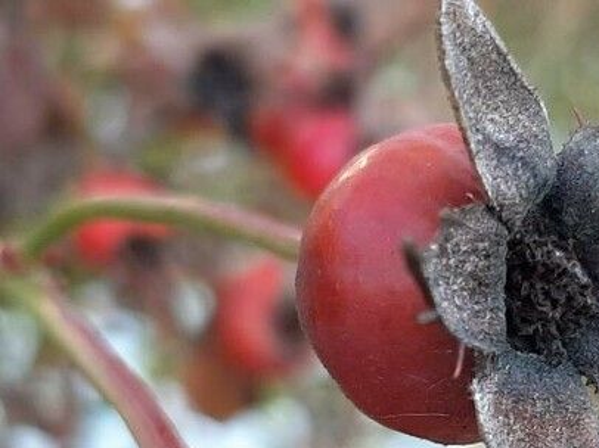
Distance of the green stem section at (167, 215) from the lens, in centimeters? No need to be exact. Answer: 13
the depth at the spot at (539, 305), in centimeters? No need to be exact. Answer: 12
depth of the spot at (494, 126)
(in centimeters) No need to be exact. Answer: 11
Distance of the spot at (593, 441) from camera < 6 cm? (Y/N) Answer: N
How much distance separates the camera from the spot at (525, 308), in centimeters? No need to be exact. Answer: 12
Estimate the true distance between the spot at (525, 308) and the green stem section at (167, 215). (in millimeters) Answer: 27
